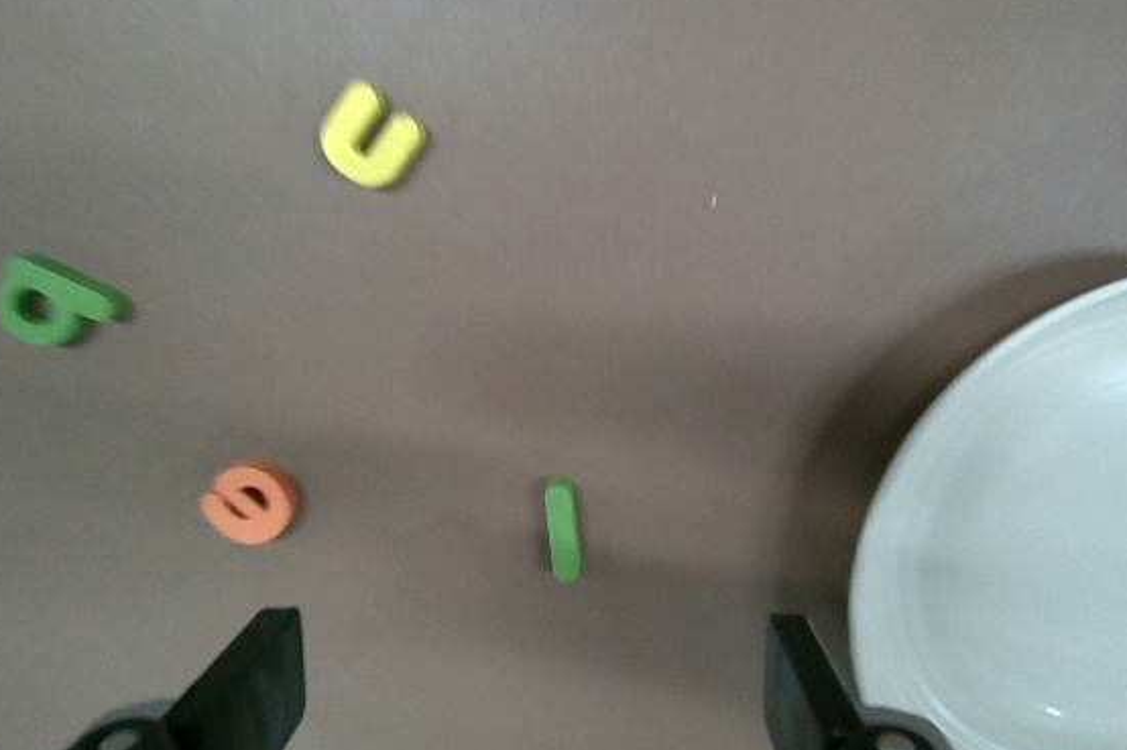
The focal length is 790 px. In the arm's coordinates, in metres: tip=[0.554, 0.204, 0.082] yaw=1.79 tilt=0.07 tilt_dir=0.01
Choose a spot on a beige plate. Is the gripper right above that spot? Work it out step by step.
Beige plate: pixel (1079, 525)
Spot straight below the gripper: (558, 493)
Offset right in the picture ≈ 0.164 m
Offset up in the picture ≈ -0.013 m
Picture right, in the arm's axes = (cos(yaw), sin(yaw)) = (cos(1.79), sin(1.79)) = (-0.217, 0.976)
Picture up, in the arm's axes = (-sin(yaw), cos(yaw)) = (-0.976, -0.217)
Move = offset right × picture right + offset up × picture up = 0.164 × (-0.217, 0.976) + (-0.013) × (-0.976, -0.217) = (-0.023, 0.163) m
Target = tip + move = (0.554, 0.204) + (-0.023, 0.163) = (0.531, 0.367) m
Length of the move = √((-0.023)² + 0.163²) = 0.165 m
Lined up (within 0.02 m)? 0.165 ≥ 0.02, so no
